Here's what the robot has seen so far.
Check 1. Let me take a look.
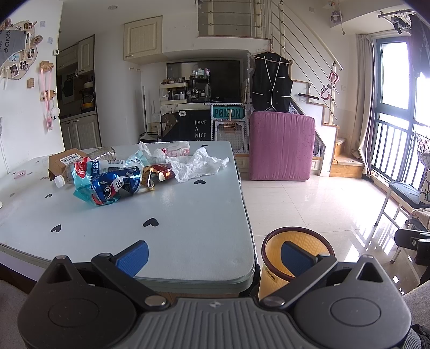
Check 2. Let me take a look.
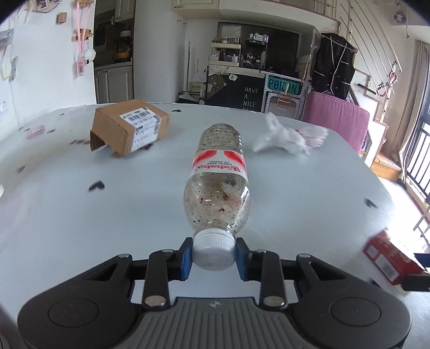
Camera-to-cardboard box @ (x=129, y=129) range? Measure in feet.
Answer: 0.9 ft
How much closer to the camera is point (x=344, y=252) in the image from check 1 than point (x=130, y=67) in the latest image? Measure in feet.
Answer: 1.9 ft
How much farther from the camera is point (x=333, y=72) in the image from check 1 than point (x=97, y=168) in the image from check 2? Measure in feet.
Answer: 4.8 ft
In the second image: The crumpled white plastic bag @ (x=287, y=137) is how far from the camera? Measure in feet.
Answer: 1.1 ft
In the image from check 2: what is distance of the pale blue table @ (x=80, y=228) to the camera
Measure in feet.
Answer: 0.6 ft
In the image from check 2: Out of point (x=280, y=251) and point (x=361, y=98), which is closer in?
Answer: point (x=280, y=251)
